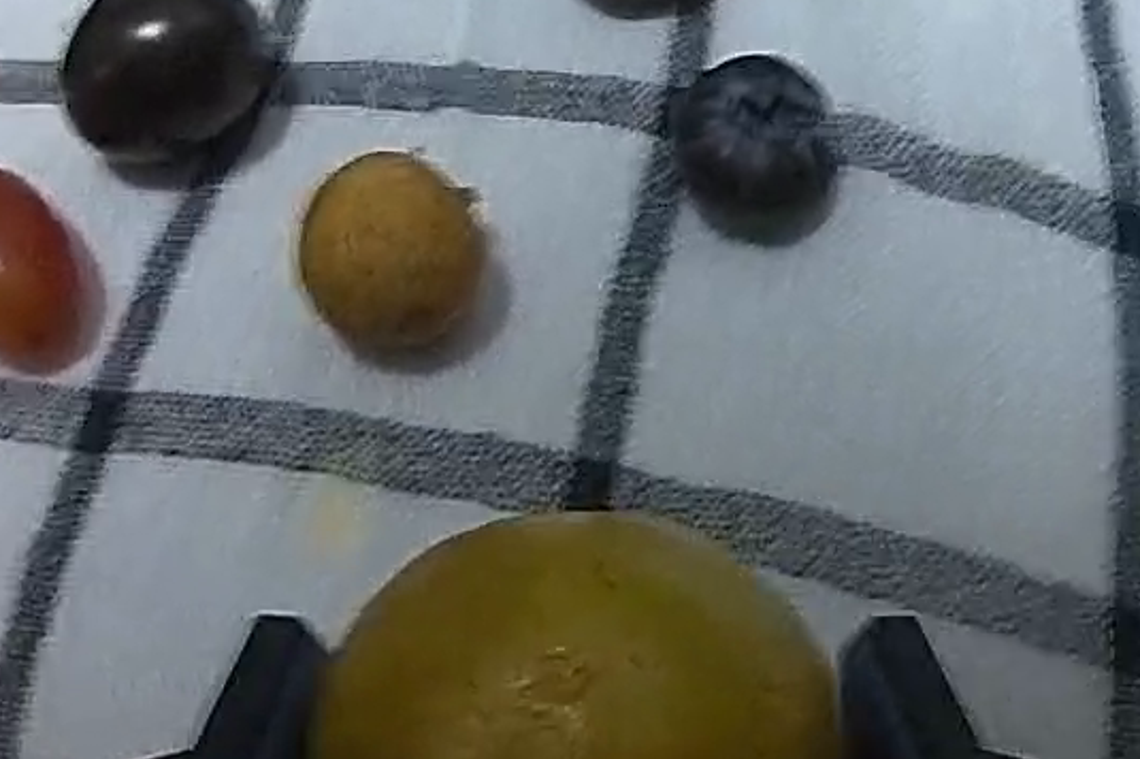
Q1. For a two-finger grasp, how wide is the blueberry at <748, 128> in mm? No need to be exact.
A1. 18

